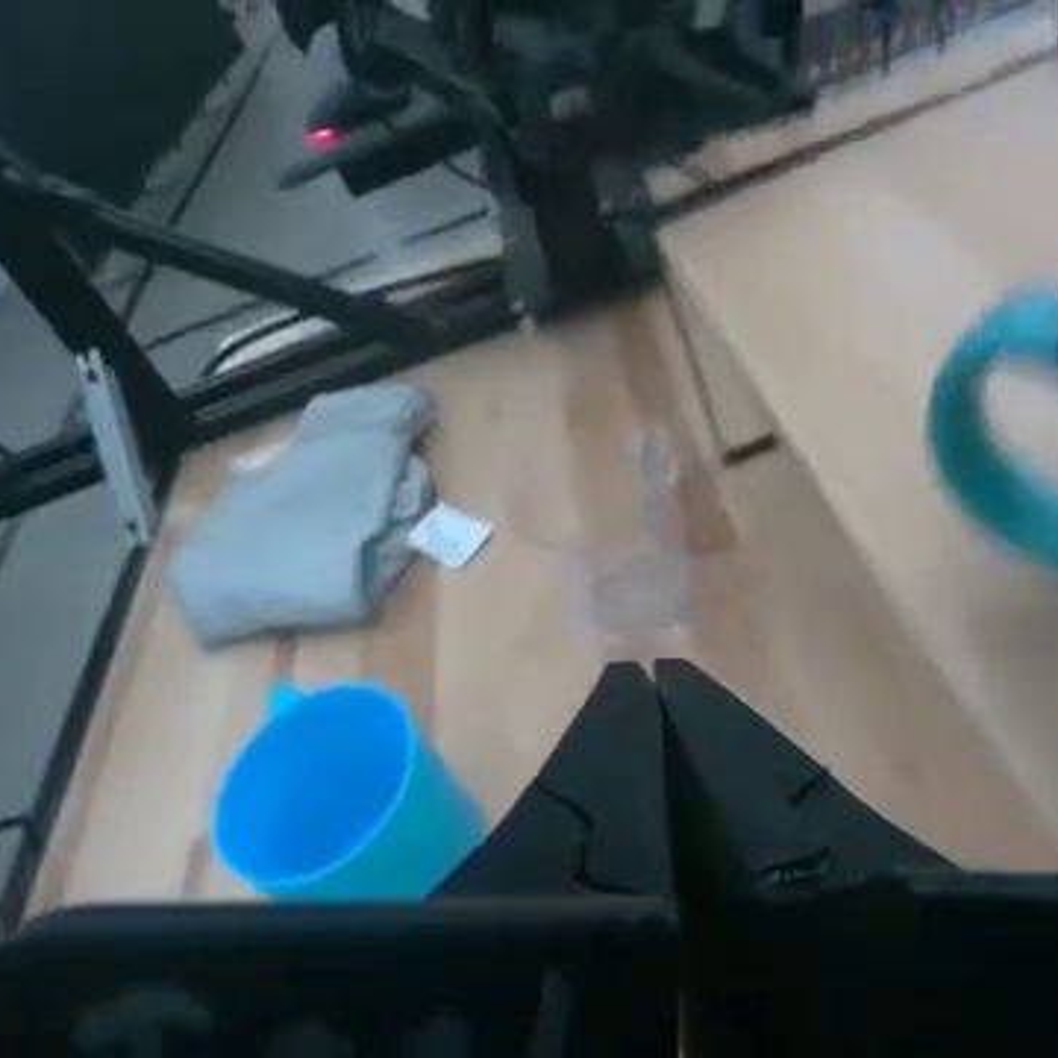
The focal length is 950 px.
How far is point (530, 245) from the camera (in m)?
0.72
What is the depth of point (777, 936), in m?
0.06
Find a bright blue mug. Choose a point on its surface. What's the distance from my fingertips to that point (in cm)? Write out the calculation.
Where the fingertips would meet: at (632, 695), depth ≈ 10.9 cm
Bright blue mug: at (377, 839), depth ≈ 33.0 cm
Forward = object depth − fingertip depth = 33.0 − 10.9 = 22.1 cm
Right of the fingertips ≈ -6.7 cm
Down from the fingertips ≈ 8.8 cm
Distance = √(forward² + right² + down²) = √(22.1² + (-6.7)² + 8.8²) = 24.7 cm
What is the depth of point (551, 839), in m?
0.07
